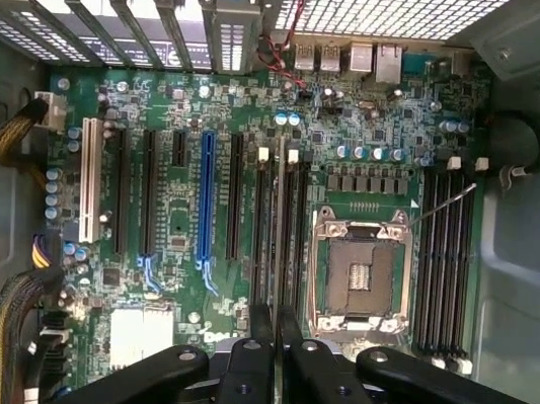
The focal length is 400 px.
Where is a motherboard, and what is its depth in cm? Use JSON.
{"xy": [209, 195], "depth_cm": 28.2}
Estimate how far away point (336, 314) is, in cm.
29.5
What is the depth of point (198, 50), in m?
0.241
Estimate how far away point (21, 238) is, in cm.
26.9
